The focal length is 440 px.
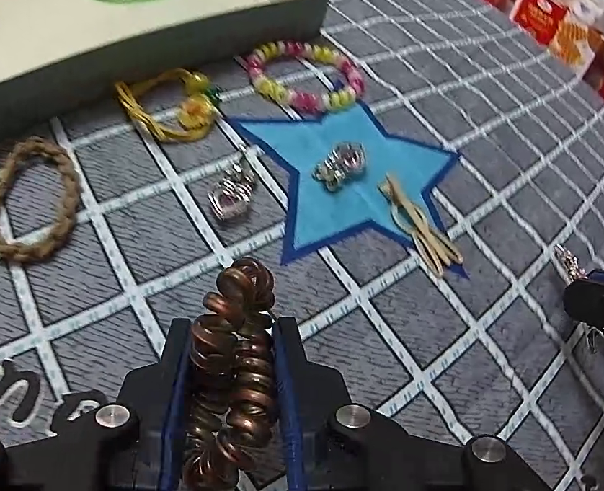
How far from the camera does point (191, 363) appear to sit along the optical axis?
0.100 metres

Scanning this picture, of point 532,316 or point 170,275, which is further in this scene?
point 532,316

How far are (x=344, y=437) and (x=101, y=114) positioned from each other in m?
0.195

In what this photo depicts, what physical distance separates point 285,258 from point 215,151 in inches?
2.58

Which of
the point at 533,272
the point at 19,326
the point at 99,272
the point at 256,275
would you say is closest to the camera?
the point at 256,275

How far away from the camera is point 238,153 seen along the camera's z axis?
0.208m

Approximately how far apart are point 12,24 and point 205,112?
0.168m

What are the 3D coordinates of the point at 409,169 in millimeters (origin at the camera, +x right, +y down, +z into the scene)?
(58, -40, 232)

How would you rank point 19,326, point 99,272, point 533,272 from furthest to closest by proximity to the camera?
point 533,272, point 99,272, point 19,326

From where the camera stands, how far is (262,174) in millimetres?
205

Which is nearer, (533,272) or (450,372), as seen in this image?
(450,372)

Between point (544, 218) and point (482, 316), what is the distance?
0.095 metres

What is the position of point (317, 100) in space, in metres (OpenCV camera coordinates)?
(0.010, -0.080, 0.238)

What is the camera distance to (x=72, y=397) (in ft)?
0.423

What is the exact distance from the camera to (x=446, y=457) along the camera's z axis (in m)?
0.073

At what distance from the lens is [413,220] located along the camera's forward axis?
208 mm

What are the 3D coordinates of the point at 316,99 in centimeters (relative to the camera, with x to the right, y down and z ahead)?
(0.9, -8.0, 23.6)

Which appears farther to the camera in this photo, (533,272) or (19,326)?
(533,272)

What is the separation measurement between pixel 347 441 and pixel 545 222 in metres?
0.220

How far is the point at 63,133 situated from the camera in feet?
0.622

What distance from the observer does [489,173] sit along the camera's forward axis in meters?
0.250

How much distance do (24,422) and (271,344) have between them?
92 mm

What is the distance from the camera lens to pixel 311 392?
0.086 metres
